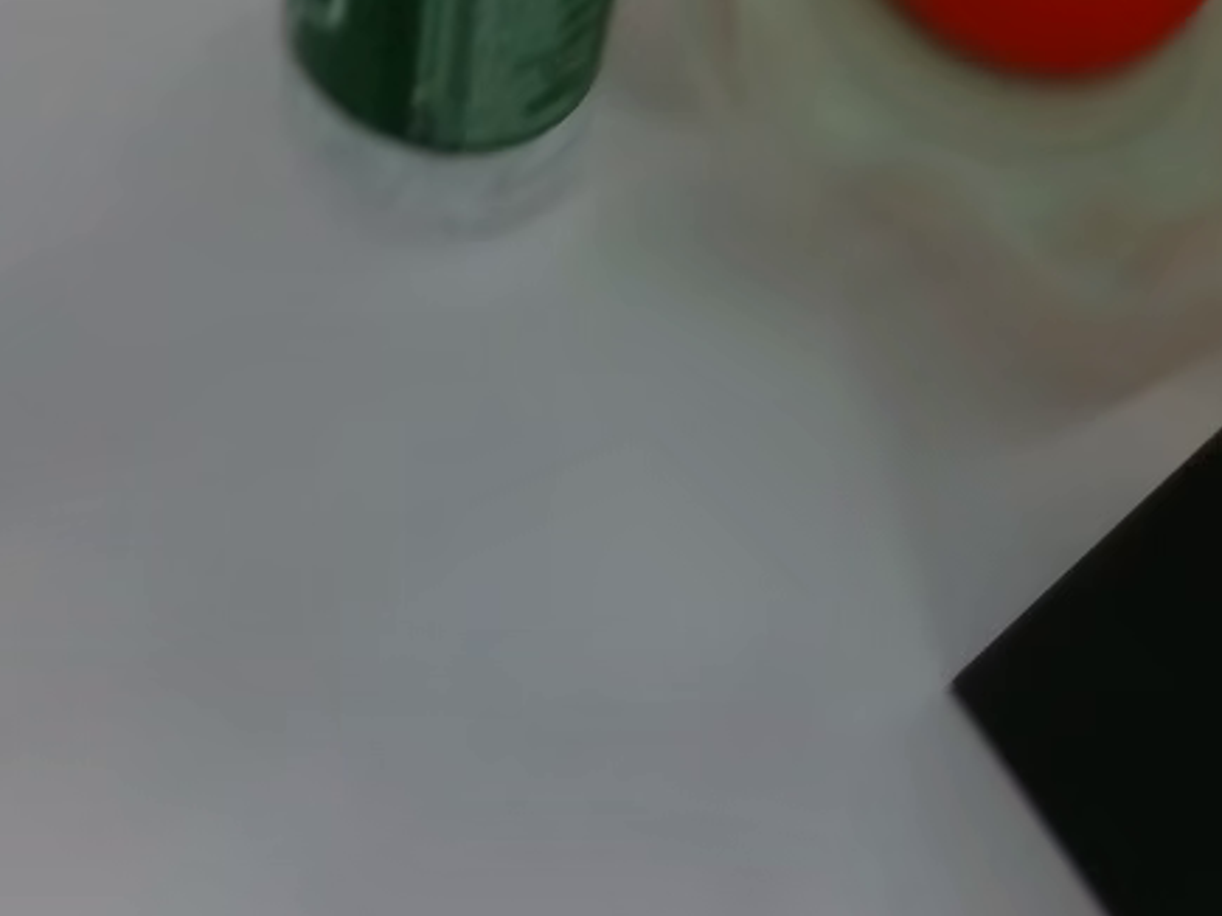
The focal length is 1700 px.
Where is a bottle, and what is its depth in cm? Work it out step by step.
Pixel: (450, 7)
Endpoints: (293, 56), (599, 56)
Apparent size = 599 - 293 = 306 px
Actual size ≈ 5.4 cm
Depth = focal length · actual size / apparent size = 1700 · 5.4 / 306 = 30.0 cm
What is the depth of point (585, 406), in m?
0.328
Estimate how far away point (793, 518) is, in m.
0.326
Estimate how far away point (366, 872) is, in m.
0.287
